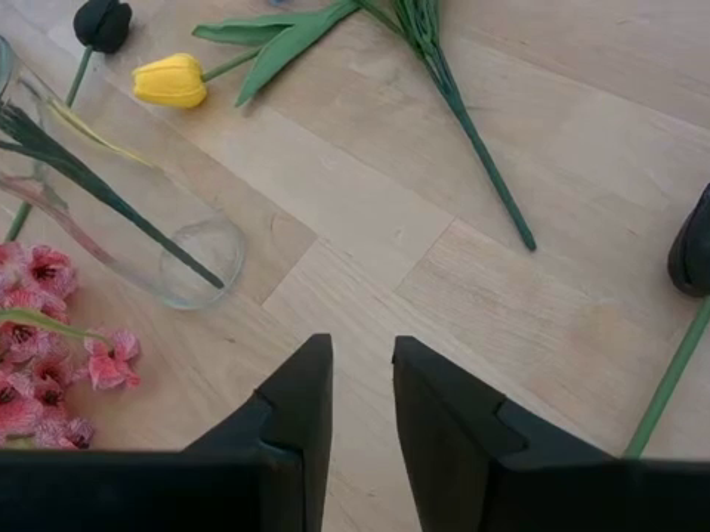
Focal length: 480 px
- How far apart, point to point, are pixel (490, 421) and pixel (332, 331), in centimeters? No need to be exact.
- 17 centimeters
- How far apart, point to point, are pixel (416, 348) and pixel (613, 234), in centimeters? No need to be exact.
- 16 centimeters
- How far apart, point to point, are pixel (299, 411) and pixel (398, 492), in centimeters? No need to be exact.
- 15 centimeters
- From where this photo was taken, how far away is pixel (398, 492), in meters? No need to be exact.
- 0.20 meters
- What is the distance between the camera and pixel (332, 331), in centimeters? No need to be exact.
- 23 centimeters
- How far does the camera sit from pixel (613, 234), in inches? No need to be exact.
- 9 inches
